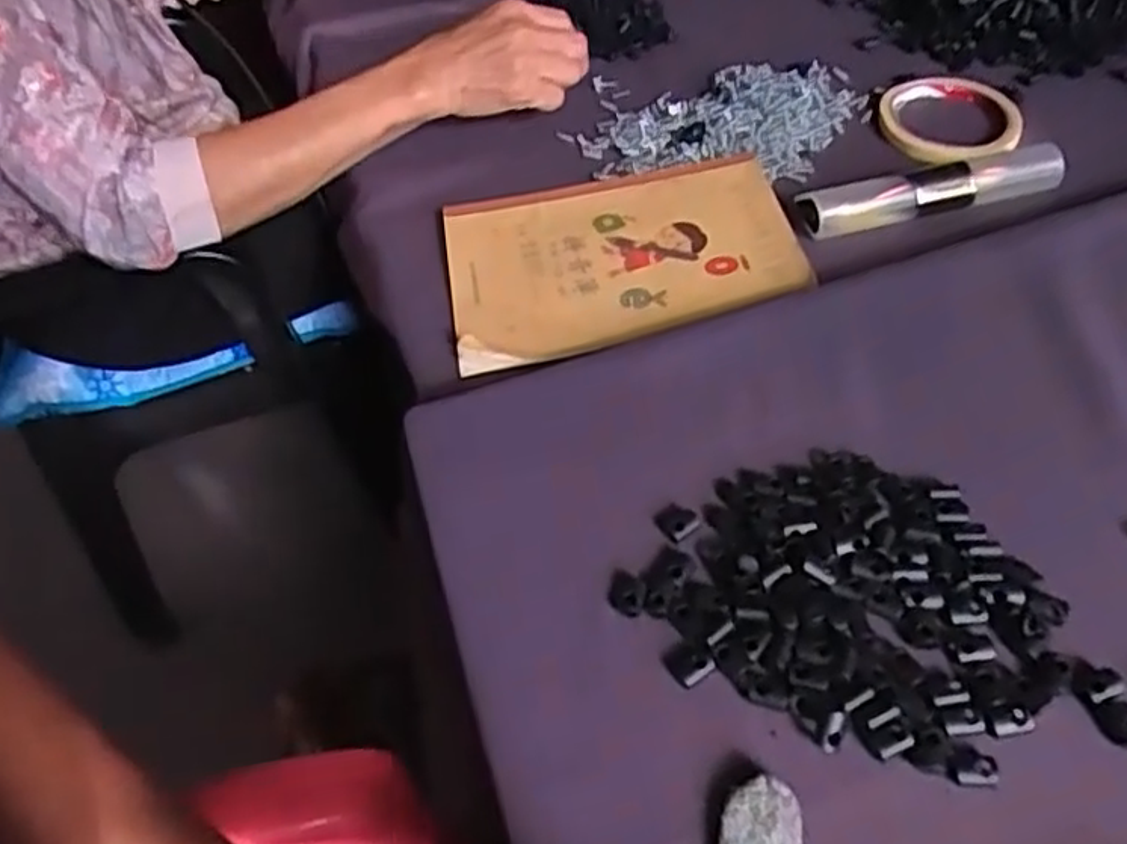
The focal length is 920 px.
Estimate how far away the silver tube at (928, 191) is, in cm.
57.1
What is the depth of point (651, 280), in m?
0.57
